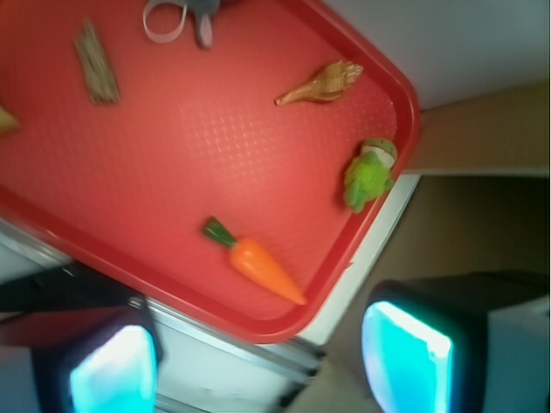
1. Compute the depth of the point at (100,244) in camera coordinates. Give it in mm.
Looks like 242 mm.
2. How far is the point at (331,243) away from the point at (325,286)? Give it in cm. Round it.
My estimate is 4 cm.
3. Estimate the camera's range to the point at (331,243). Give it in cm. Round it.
29 cm from the camera.
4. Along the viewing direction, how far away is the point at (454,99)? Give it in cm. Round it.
Around 24 cm.
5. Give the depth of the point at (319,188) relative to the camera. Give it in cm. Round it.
It's about 28 cm away.
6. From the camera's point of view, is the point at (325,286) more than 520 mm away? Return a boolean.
False
